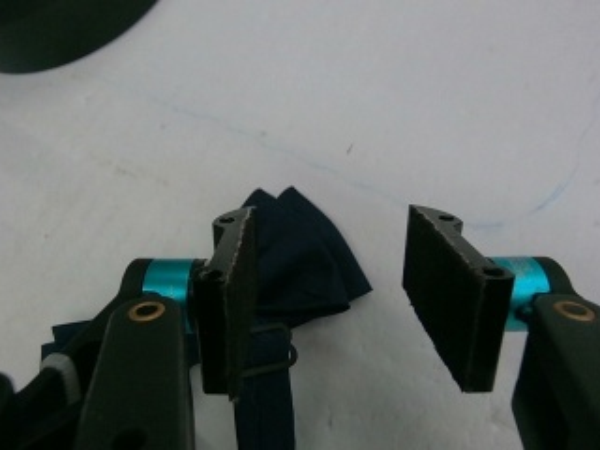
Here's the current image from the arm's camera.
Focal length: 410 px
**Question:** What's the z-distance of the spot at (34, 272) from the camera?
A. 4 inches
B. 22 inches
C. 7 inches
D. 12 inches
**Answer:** C.

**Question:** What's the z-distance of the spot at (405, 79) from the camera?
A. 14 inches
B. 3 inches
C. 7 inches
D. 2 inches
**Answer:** C.

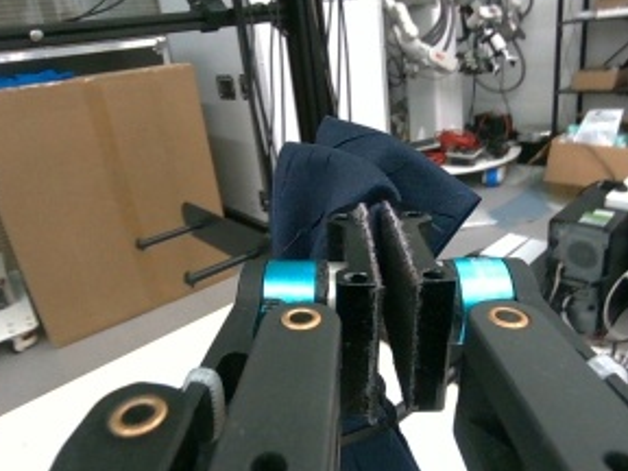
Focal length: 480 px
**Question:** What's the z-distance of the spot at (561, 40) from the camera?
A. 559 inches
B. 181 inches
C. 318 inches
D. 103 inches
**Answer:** D.

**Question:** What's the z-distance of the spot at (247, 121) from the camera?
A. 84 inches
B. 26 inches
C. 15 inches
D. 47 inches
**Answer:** A.

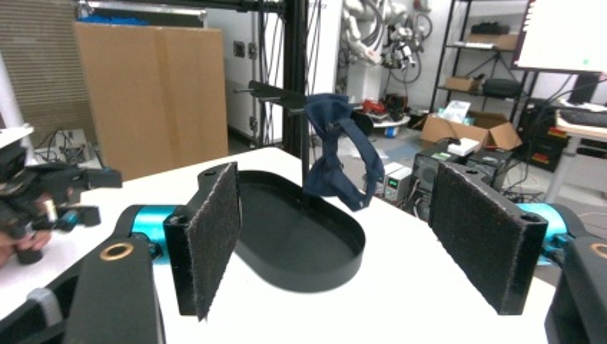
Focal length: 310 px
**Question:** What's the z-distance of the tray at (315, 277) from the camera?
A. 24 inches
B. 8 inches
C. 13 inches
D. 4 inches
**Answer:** C.

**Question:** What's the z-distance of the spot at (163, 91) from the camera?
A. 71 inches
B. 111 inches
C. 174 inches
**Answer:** A.

